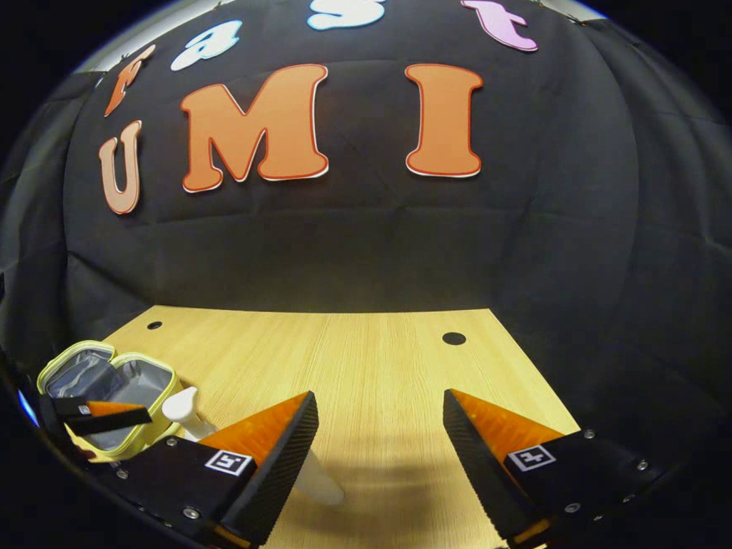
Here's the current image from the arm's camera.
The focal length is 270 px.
| point (444,176) camera distance (mm) | 494 |
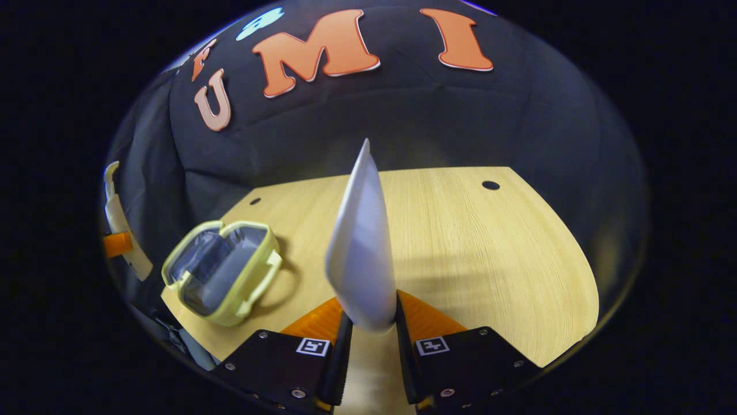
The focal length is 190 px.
| the worktop at (461,242) camera distance (mm) | 317 |
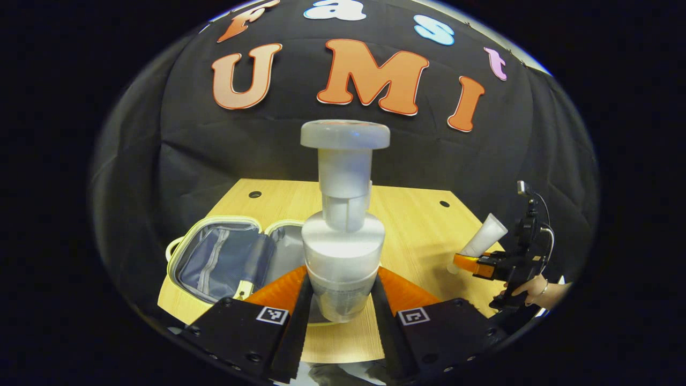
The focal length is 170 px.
| the pump bottle at (343,235) camera distance (mm) | 88 |
